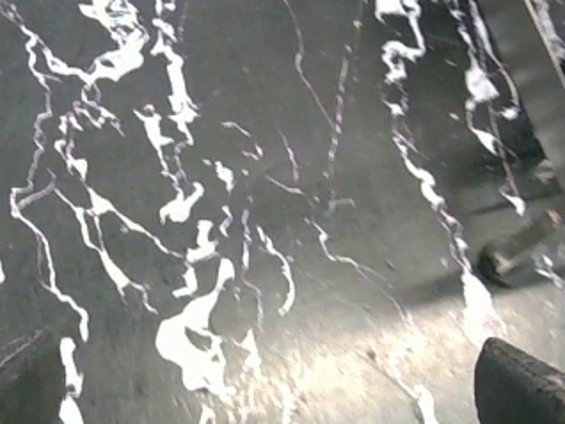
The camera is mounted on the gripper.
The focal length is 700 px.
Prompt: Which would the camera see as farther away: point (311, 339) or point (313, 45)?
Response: That would be point (313, 45).

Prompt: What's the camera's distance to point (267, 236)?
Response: 30.7 centimetres.

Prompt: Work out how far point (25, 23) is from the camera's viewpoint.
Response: Looks like 33.1 centimetres.

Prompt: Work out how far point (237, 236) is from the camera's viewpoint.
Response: Close to 30.5 centimetres.

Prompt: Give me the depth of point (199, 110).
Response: Approximately 32.5 centimetres.

